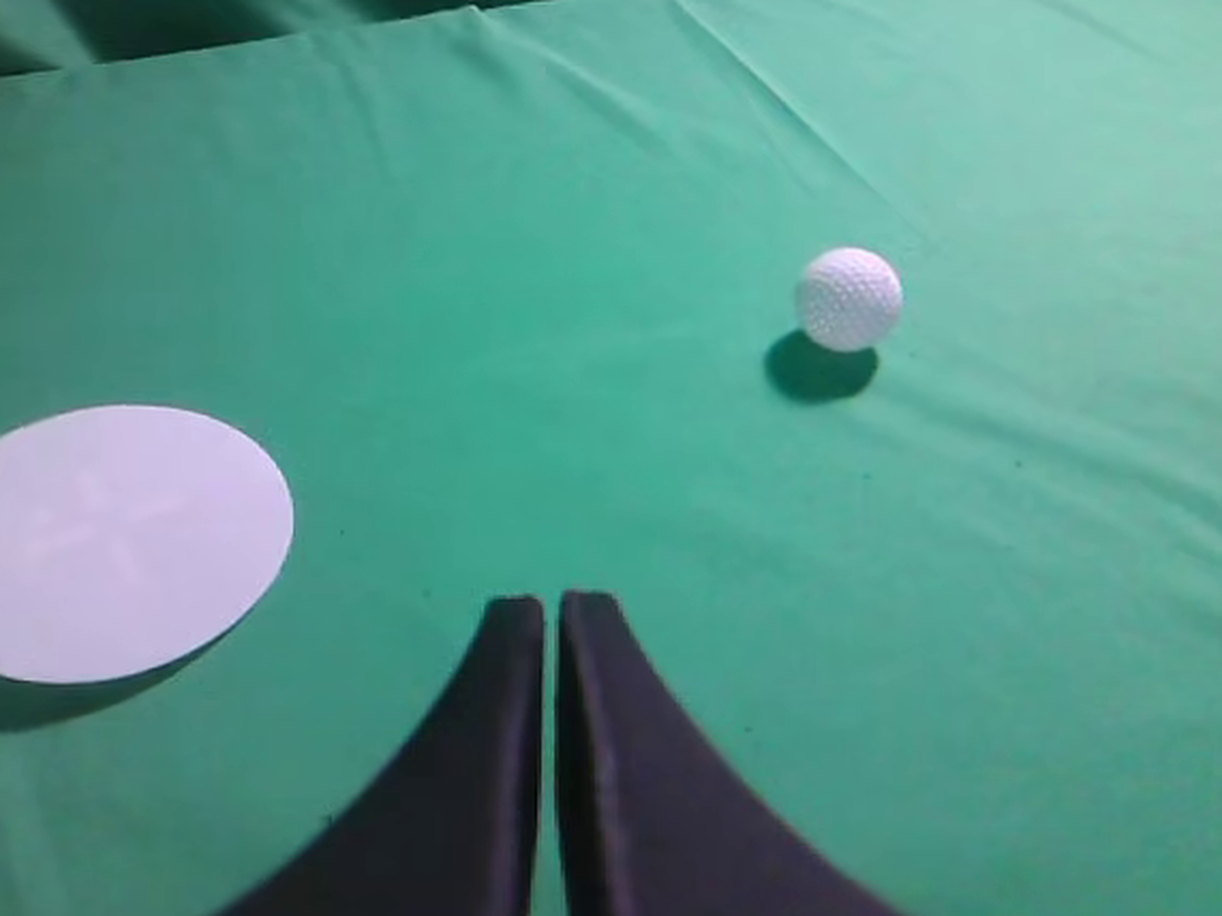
Which direction of camera yaw, right or left, would bring the round white plate seen at [105, 536] closer to the middle of the image?
a) right
b) left
=> b) left
Because of the round white plate seen at [105, 536], which side of the frame is the risky lane, left or right?
a) left
b) right
=> a) left
Which way should the ball slide to reach the nearer side edge of the photo, right or left?
a) right
b) left
=> a) right
Measured horizontally, which side edge of the photo is a shorter distance from the ball: right or left?
a) right
b) left
=> a) right
